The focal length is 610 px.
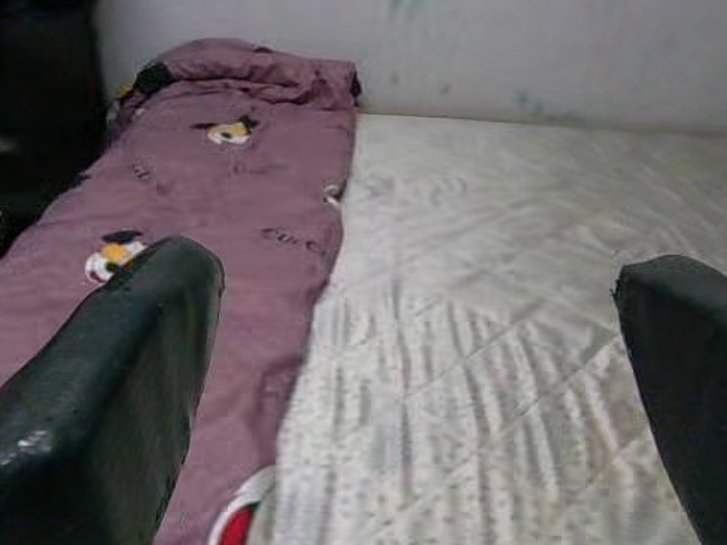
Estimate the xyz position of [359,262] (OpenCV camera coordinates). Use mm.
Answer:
(-5, -14, 872)

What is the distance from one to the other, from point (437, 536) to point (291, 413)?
19.1cm

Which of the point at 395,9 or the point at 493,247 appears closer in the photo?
the point at 493,247

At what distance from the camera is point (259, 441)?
553 mm

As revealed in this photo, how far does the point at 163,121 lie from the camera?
1.210m

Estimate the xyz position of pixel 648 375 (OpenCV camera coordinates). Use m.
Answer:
(0.044, 0.016, 0.094)

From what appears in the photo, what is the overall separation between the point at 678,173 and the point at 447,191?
0.516 m

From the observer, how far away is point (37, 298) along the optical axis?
73.2 centimetres

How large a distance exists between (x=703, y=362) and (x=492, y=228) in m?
0.919

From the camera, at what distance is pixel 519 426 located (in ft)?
2.065

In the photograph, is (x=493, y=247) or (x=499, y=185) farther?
(x=499, y=185)

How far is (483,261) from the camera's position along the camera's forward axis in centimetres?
89.3

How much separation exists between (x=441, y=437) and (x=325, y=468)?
0.397 feet

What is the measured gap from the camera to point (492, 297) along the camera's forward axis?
32.17 inches

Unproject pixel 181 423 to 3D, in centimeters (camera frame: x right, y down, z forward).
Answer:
(-2.5, 2.0, 8.4)

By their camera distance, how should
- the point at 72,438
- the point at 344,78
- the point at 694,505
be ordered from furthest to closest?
the point at 344,78, the point at 694,505, the point at 72,438

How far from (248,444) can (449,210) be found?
600 mm

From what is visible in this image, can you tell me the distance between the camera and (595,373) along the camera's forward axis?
702 millimetres

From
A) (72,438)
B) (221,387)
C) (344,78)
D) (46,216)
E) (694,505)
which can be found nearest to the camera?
(72,438)

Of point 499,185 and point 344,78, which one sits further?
point 344,78

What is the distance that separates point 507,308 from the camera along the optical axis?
79.6cm

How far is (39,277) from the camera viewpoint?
77.0cm

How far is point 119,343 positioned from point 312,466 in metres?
0.540
